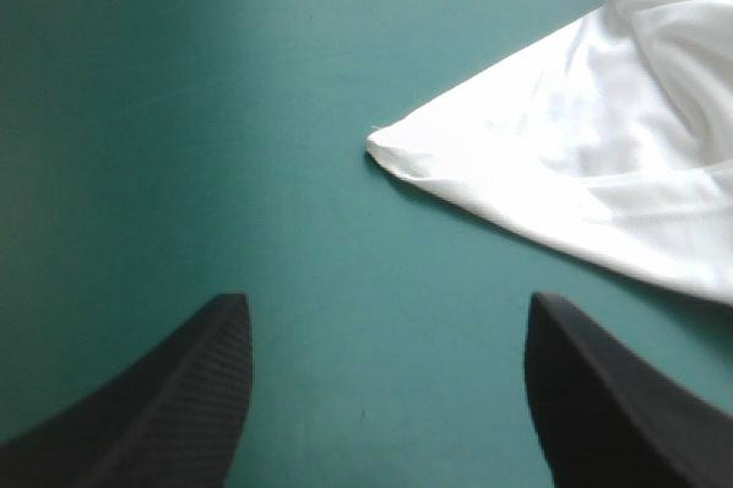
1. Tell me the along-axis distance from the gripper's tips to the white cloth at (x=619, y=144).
0.200 meters
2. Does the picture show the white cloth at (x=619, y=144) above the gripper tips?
yes
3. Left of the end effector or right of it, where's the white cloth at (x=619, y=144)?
right
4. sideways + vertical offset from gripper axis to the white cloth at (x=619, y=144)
right: 0.121 meters and down: 0.025 meters
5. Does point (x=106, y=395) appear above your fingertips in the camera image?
no
